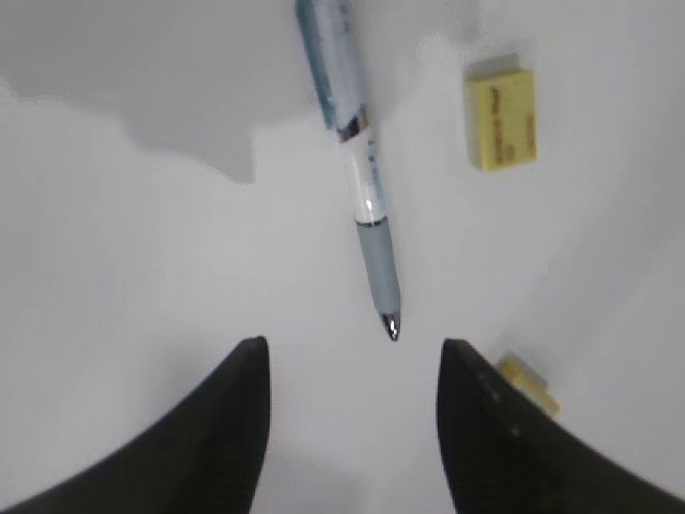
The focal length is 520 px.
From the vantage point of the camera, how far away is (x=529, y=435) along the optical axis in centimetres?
7.9

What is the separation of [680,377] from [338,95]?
224 millimetres

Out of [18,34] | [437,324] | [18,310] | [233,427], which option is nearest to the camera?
[233,427]

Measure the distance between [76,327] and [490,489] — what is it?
159 millimetres

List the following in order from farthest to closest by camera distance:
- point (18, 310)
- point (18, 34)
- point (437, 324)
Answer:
point (437, 324), point (18, 310), point (18, 34)

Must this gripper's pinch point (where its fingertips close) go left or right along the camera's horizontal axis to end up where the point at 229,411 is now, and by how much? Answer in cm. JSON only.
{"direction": "left", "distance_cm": 2.1}

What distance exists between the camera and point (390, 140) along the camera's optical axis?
18.8cm

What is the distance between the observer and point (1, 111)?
0.159 meters

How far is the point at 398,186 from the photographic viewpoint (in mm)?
195

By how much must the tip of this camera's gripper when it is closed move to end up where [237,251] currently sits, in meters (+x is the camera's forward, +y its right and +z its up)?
(0.071, -0.041, 0.027)

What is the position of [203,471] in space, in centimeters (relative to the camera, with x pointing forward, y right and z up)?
(7.2, -1.9, -3.2)

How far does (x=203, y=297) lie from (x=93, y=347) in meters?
0.044

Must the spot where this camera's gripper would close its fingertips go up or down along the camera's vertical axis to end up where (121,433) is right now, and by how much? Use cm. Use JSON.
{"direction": "down", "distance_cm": 4.6}

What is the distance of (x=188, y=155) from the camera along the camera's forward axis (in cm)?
17.5

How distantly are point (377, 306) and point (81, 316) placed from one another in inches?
4.26

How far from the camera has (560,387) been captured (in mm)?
250

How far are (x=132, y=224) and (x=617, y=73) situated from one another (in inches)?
7.18

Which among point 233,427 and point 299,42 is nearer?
point 233,427

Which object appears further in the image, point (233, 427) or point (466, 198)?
point (466, 198)

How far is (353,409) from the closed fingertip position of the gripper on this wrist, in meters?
0.118

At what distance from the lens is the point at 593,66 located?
0.633ft

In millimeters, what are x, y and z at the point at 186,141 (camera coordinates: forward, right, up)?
(173, -51, 31)

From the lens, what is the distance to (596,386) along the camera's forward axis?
0.837ft

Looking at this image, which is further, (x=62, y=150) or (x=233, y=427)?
(x=62, y=150)

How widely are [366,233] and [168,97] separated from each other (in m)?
0.081

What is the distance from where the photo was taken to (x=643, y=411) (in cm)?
26.9

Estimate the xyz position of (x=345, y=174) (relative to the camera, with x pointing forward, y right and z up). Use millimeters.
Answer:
(189, 1, 23)
